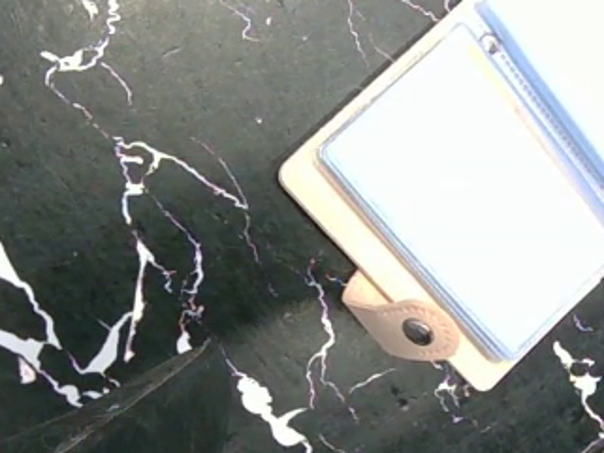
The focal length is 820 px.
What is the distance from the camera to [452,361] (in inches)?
10.66

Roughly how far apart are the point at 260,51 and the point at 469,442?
148mm

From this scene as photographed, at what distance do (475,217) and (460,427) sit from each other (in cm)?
7.6

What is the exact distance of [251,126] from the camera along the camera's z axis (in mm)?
254

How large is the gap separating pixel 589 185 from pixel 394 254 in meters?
0.071

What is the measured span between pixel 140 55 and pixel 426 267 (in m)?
0.105

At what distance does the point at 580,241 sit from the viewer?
0.871 feet

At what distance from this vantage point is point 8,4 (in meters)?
0.242

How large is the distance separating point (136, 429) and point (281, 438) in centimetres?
16.3

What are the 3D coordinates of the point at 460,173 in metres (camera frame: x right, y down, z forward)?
(0.051, -0.017, 0.257)

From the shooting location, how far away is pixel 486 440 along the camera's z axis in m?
0.280

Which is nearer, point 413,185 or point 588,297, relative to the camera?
point 413,185

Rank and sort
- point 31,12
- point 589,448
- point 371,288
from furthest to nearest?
point 589,448, point 371,288, point 31,12

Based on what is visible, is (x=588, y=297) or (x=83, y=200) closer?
(x=83, y=200)

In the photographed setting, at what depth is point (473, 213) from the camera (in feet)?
0.851

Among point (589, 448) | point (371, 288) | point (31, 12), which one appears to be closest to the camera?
point (31, 12)

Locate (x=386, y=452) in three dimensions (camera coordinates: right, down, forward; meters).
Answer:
(0.029, 0.077, 0.275)

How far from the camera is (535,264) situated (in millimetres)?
264

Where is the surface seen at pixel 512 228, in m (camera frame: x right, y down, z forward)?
(0.070, 0.001, 0.262)

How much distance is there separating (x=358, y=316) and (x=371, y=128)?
0.061m

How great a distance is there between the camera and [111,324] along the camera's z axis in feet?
0.842

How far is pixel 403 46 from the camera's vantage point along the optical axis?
0.842 ft
